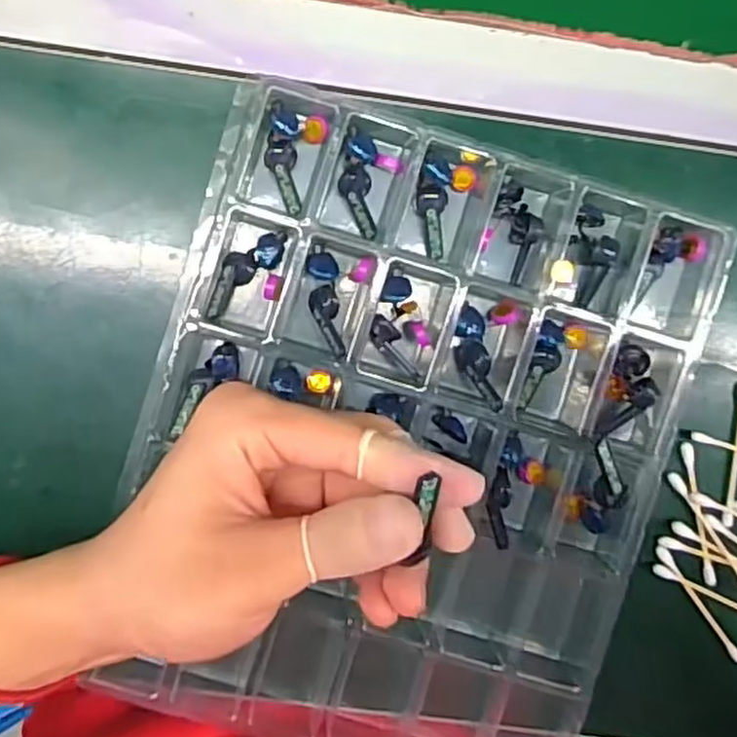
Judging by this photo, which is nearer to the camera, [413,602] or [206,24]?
[413,602]

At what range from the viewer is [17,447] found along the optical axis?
32.1 centimetres

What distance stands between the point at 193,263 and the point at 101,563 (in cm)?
14.7

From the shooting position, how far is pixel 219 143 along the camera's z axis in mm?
320

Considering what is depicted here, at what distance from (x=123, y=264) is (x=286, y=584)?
0.177 meters

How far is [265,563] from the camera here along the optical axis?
21.8 centimetres

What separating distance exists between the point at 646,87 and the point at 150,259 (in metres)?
0.258

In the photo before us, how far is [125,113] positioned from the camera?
313 millimetres

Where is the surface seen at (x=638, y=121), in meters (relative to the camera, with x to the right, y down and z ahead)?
(0.135, -0.125, 0.360)

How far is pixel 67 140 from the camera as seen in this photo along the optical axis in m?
0.310

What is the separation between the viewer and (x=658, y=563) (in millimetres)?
368

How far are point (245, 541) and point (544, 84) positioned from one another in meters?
0.266

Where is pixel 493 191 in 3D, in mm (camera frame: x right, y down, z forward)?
(56, -81, 321)

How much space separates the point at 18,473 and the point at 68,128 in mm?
163

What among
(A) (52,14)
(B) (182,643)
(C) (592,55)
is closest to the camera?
(B) (182,643)

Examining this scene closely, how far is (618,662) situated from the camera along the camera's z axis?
352 millimetres

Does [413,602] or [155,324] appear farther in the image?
[155,324]

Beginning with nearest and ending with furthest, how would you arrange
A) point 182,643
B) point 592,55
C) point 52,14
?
point 182,643, point 52,14, point 592,55

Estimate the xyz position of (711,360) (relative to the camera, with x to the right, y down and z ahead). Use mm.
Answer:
(167, -5, 366)

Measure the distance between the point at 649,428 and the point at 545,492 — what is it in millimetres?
59

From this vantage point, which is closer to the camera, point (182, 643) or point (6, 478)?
point (182, 643)

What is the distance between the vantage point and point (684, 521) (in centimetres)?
36.6

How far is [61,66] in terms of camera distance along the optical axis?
30.8 cm
